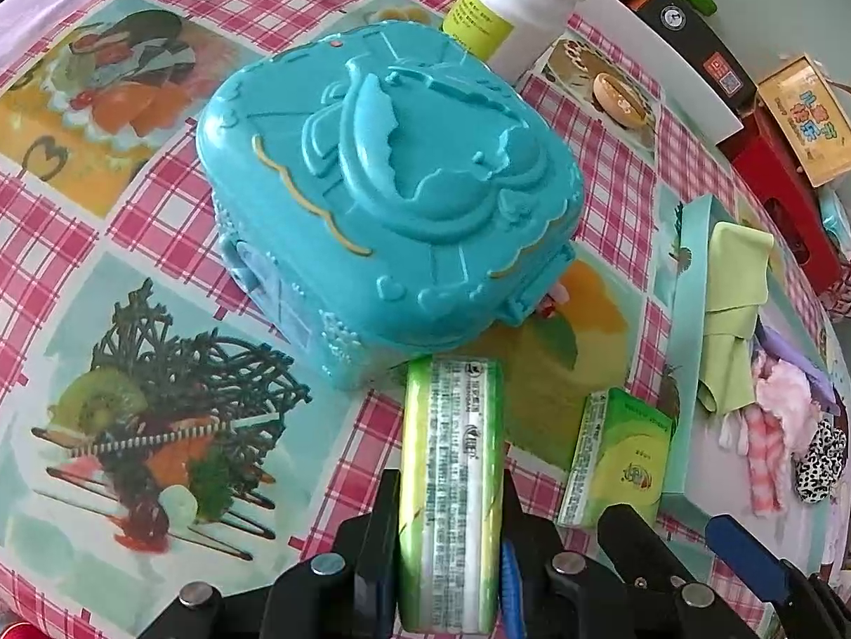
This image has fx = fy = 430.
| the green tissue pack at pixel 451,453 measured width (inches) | 0.9 |
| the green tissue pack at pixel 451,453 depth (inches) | 3.6 |
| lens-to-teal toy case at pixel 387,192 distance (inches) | 2.8 |
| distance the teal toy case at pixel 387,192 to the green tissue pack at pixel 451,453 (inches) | 2.1 |
